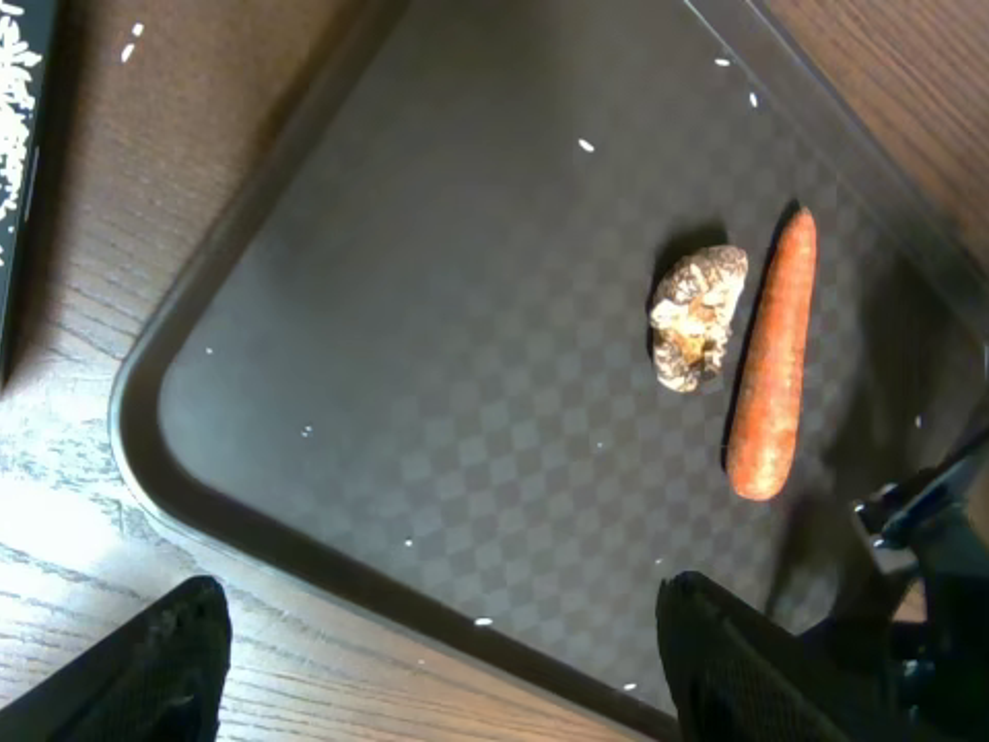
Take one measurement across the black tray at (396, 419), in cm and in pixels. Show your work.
True size ≈ 31.1 cm
Edges: (398, 622), (796, 52)
Size in the image = √((796 - 398)² + (622 - 52)²) = 695 px
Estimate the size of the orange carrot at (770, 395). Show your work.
True size ≈ 14.2 cm
Edges: (752, 497), (804, 209)
Size in the image = √((804 - 752)² + (497 - 209)²) = 293 px
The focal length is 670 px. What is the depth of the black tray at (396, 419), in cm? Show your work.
Depth = focal length × true size / size in the image = 670 × 31.1 / 695 = 30.0 cm
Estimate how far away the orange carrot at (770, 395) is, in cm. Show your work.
Depth = focal length × true size / size in the image = 670 × 14.2 / 293 = 32.5 cm
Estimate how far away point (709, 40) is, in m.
0.285
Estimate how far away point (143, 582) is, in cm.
25.6
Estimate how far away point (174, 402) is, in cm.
24.6
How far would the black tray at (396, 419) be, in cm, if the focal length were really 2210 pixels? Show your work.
Depth = focal length × true size / size in the image = 2210 × 31.1 / 695 = 98.9 cm
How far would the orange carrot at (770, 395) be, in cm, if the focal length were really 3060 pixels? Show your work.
Depth = focal length × true size / size in the image = 3060 × 14.2 / 293 = 148.3 cm
